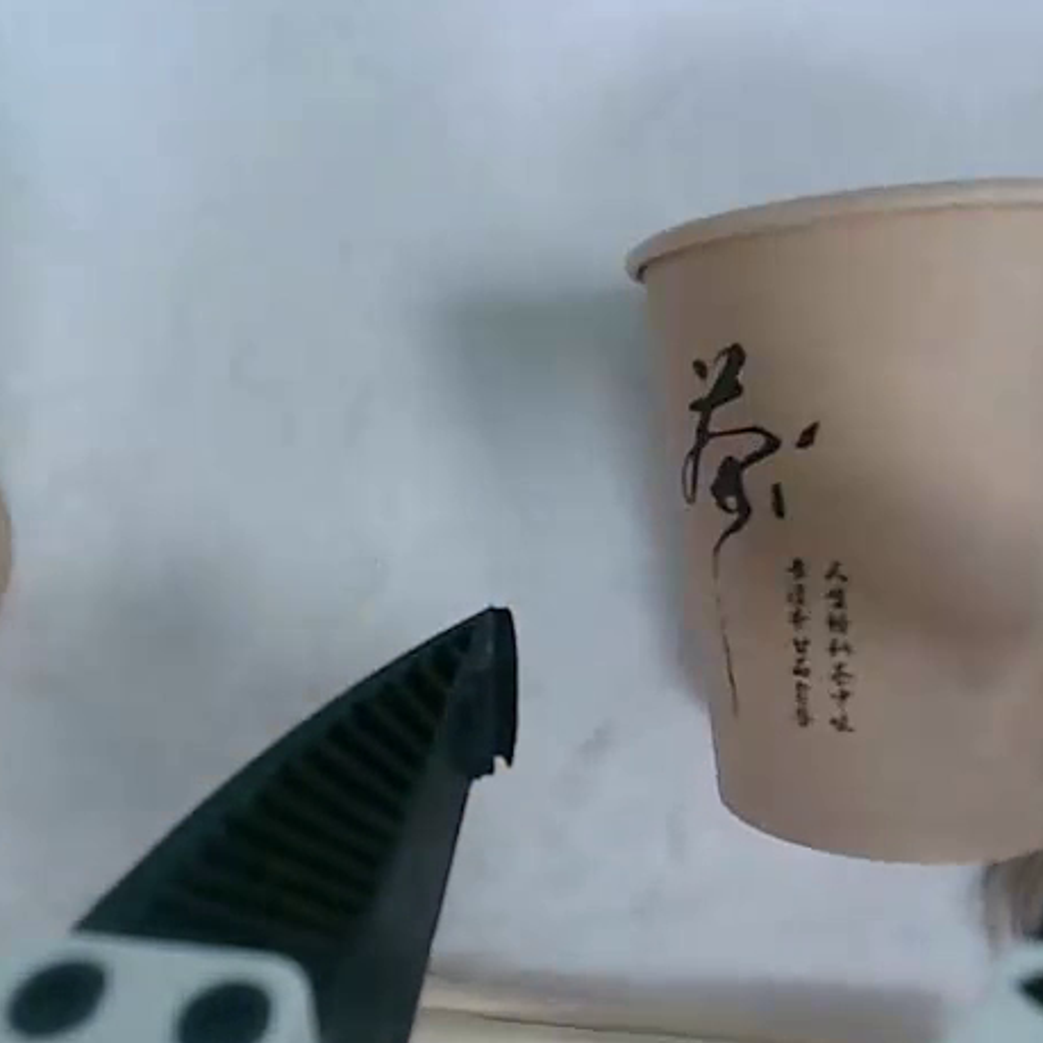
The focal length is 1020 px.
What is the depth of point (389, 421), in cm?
19.1
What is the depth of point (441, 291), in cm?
19.3
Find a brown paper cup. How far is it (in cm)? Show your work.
Location: (891, 362)
Edges: (889, 189), (889, 857)
Apparent span = 857 − 189 = 668 px
Physical span ≈ 8.8 cm
Distance from the camera = focal length × physical span / apparent span = 1020 × 8.8 / 668 = 13.4 cm
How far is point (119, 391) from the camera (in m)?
0.188
